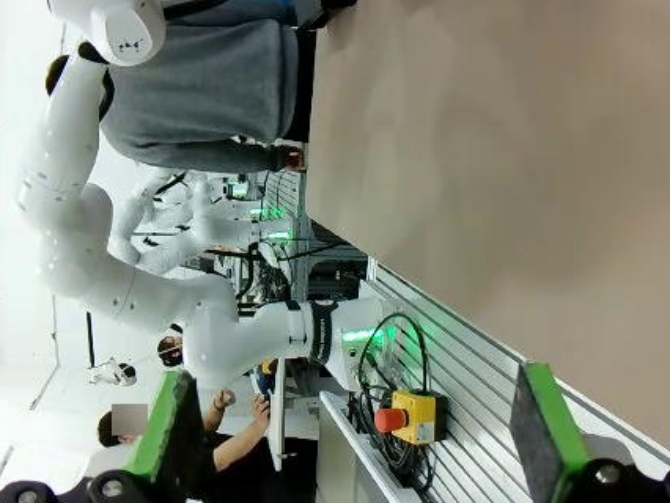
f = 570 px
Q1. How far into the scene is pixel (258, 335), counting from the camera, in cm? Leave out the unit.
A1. 104.0

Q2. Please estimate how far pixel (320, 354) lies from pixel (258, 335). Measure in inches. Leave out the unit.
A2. 5.1

